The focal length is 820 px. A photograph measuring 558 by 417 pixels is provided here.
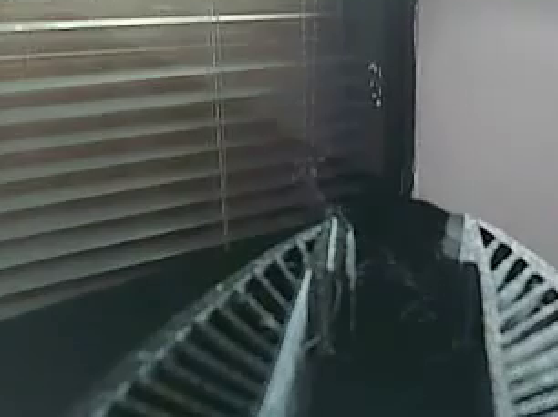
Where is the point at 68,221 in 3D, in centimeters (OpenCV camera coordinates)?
(-16.2, 0.8, 68.9)

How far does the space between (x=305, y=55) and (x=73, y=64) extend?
204 mm

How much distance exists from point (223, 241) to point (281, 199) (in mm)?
67

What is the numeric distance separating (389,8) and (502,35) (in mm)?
142

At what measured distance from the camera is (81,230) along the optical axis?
2.278 feet

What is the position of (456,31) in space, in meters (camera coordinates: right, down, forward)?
(0.155, -0.156, 0.704)

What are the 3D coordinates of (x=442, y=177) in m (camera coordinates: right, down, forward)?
(0.154, -0.028, 0.775)

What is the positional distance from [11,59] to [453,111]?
366 millimetres

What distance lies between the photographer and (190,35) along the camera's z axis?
69.7 cm

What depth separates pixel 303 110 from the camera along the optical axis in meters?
0.77

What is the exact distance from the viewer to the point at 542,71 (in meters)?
0.62

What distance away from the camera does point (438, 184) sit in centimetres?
78.4

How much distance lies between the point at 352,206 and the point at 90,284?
0.856 ft

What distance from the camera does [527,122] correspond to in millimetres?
649

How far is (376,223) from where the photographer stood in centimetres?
79.7

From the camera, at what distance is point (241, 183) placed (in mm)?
760

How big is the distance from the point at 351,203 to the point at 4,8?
0.36 metres

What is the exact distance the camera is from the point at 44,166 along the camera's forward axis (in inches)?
26.33
